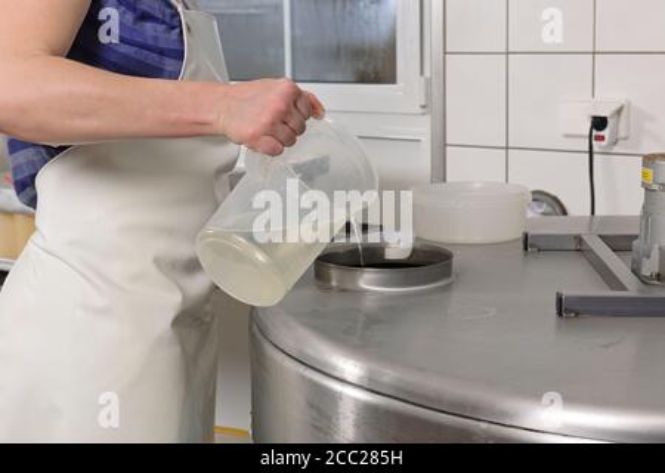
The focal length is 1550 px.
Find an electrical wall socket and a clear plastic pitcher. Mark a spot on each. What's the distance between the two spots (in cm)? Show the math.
Electrical wall socket: pixel (593, 108), depth ≈ 262.1 cm
Clear plastic pitcher: pixel (285, 213), depth ≈ 178.7 cm
Difference in the image plane ≈ 52.9 cm
Depth difference = 262.1 − 178.7 = 83.4 cm
Straight-line distance = √(difference in the image plane² + depth difference²) = √(52.9² + 83.4²) = 98.8 cm
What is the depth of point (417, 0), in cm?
287.9
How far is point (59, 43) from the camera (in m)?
1.731
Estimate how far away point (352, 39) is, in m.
3.068
